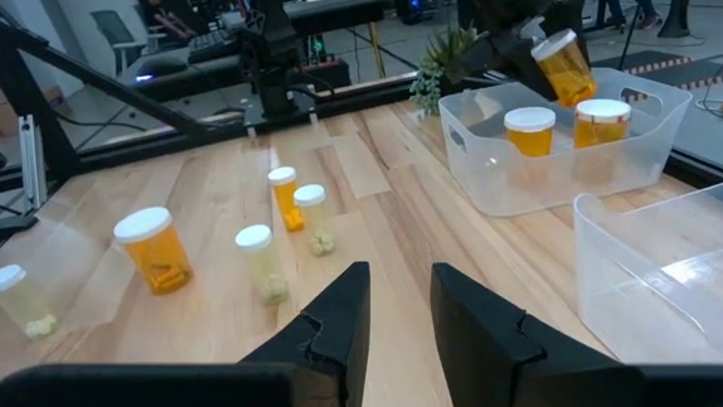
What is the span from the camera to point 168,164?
64.2 centimetres

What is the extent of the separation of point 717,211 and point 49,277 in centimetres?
61.8

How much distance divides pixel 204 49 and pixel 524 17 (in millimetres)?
913

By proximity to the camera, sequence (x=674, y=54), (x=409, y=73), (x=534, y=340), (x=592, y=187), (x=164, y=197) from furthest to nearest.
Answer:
(x=674, y=54) → (x=409, y=73) → (x=164, y=197) → (x=592, y=187) → (x=534, y=340)

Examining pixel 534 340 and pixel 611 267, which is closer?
pixel 534 340

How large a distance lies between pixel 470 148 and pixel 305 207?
0.503ft

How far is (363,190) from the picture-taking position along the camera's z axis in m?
0.460

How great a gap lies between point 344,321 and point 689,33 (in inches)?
196.70

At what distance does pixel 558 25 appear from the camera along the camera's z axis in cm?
40.6

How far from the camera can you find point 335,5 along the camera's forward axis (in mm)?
1082

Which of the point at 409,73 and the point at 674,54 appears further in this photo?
the point at 674,54

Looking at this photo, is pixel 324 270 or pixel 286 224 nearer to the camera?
pixel 324 270

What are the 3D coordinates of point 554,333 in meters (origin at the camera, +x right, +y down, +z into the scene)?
(0.032, 0.022, 0.067)

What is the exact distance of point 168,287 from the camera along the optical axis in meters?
0.358

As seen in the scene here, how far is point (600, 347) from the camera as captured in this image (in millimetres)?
234

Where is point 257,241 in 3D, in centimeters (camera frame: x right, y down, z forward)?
(-7.4, 2.7, 29.0)

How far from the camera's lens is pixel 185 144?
69.0cm

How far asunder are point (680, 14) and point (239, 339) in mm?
4709

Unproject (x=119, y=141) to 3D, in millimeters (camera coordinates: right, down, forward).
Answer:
(-431, -110, 723)

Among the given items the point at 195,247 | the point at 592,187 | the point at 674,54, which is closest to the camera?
the point at 592,187

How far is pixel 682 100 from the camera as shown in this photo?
1.153 feet

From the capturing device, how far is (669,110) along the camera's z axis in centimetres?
36.5

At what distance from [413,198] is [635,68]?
3.770 metres
